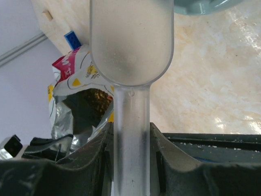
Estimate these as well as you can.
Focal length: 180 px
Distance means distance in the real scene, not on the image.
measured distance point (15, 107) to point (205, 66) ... 896 millimetres.
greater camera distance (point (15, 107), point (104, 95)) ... Point (15, 107).
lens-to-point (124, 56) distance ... 111 millimetres.
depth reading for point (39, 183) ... 32 millimetres.
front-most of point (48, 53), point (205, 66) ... Point (205, 66).
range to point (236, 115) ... 291 millimetres.
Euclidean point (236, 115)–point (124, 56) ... 263 millimetres.
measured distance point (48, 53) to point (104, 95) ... 633 millimetres.
